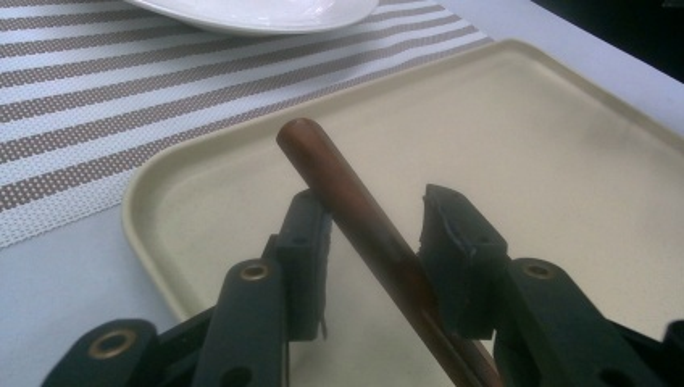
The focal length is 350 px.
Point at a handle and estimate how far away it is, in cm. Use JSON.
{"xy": [323, 157], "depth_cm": 8.7}
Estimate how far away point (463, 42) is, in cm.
33.0
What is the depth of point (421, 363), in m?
0.127
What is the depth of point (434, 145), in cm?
21.2
